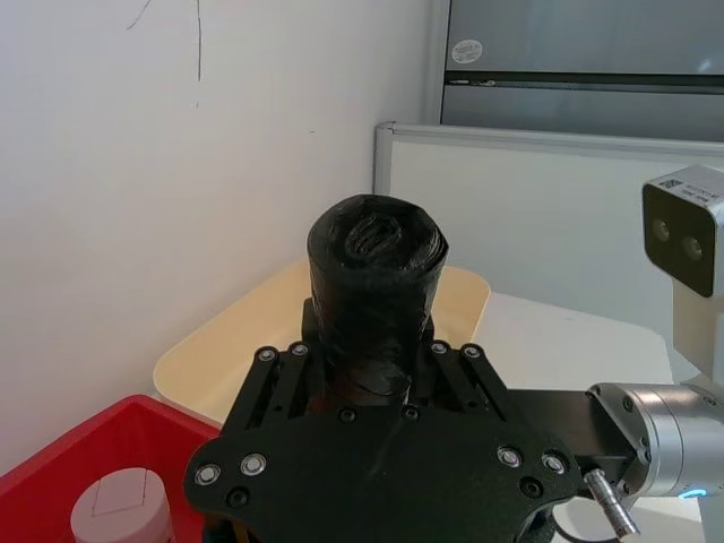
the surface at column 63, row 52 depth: 33.8 cm
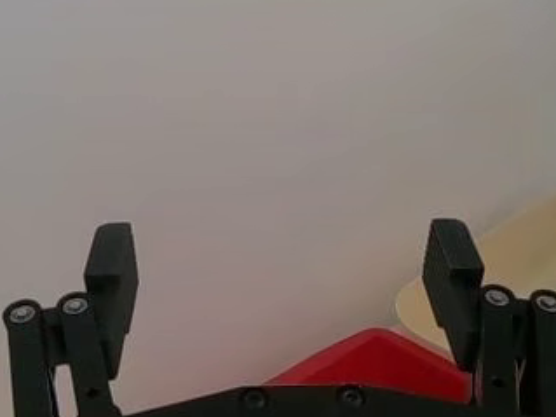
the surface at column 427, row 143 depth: 60.4 cm
